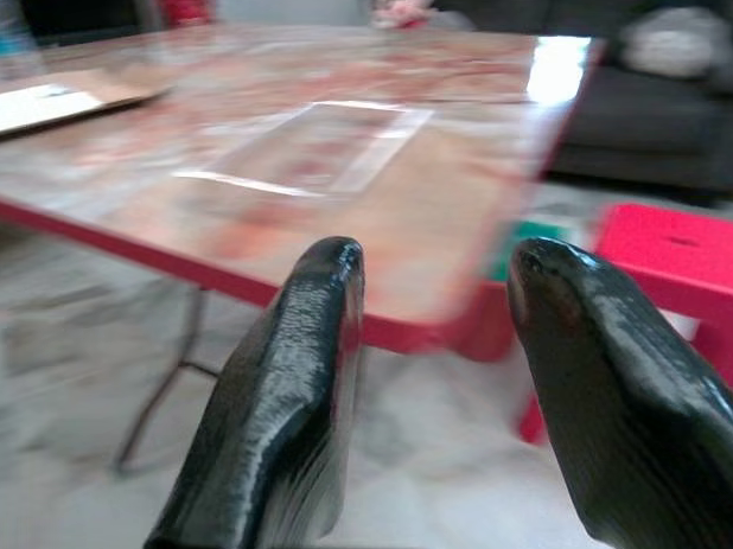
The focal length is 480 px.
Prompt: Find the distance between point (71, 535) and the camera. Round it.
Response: about 81 centimeters

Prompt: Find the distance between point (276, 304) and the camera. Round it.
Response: about 7 centimeters

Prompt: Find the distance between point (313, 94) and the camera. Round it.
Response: about 50 centimeters

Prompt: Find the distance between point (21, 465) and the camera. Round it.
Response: about 91 centimeters

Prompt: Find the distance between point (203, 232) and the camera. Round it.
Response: about 26 centimeters

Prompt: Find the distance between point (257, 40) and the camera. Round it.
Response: about 80 centimeters

